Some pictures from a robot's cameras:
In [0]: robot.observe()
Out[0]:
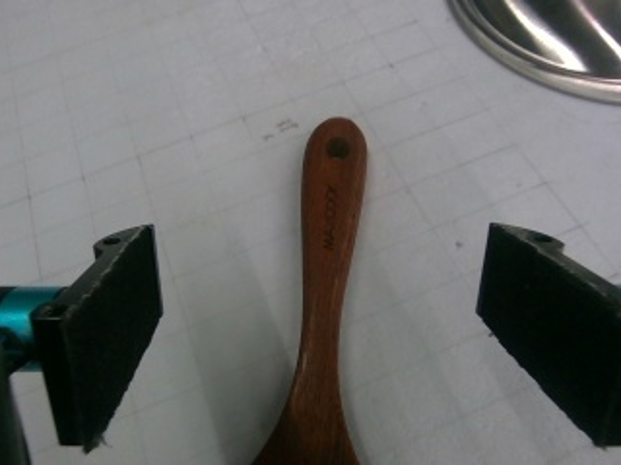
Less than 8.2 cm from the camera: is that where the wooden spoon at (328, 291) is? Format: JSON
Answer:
{"result": false}
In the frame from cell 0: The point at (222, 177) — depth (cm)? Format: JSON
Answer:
{"result_cm": 16.7}
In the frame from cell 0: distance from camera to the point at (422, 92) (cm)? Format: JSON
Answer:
{"result_cm": 18.4}
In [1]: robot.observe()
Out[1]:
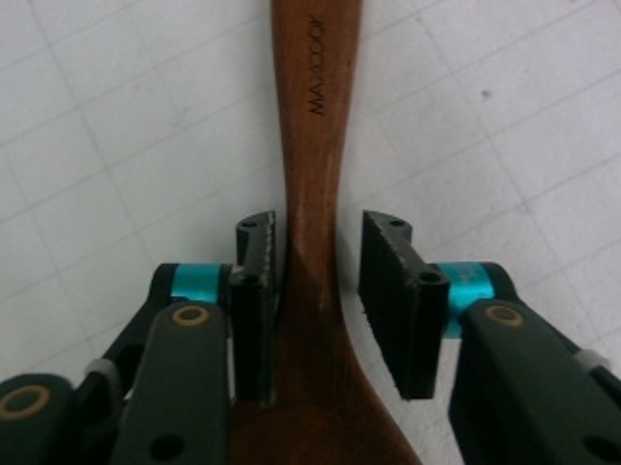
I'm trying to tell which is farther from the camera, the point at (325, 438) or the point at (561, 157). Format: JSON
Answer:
{"result": "point at (561, 157)"}
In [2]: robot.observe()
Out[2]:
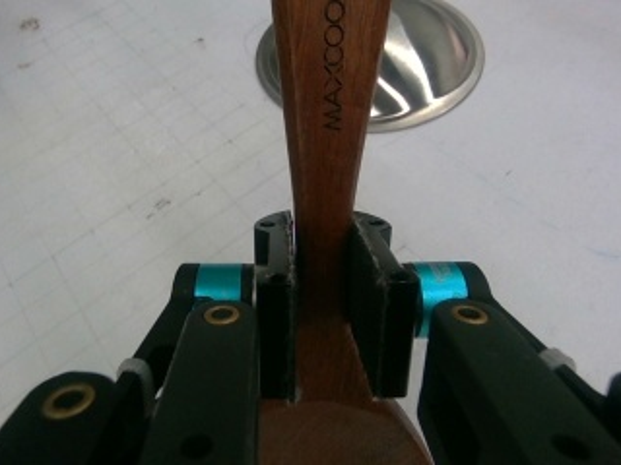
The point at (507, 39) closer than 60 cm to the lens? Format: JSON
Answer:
{"result": true}
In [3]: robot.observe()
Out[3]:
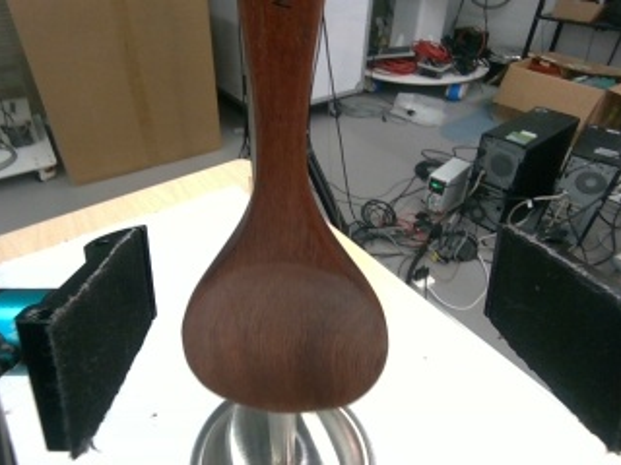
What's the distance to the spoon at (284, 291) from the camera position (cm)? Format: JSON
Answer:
{"result_cm": 13.3}
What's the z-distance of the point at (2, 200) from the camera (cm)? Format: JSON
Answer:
{"result_cm": 173.7}
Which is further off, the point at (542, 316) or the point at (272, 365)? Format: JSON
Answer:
{"result": "point at (272, 365)"}
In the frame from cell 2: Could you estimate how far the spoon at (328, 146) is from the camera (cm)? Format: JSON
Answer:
{"result_cm": 8.1}
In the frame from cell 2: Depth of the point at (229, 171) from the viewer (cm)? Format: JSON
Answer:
{"result_cm": 23.7}
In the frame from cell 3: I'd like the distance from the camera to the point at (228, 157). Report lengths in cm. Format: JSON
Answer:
{"result_cm": 210.7}
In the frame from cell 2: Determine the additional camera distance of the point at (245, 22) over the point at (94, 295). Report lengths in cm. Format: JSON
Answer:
{"result_cm": 11.1}
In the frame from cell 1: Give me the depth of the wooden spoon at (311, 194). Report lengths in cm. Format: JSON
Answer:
{"result_cm": 9.2}
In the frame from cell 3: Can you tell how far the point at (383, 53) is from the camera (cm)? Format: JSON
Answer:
{"result_cm": 281.5}
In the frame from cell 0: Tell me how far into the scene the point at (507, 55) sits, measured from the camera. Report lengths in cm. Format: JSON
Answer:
{"result_cm": 18.9}
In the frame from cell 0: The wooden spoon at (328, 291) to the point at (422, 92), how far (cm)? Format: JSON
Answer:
{"result_cm": 10.3}
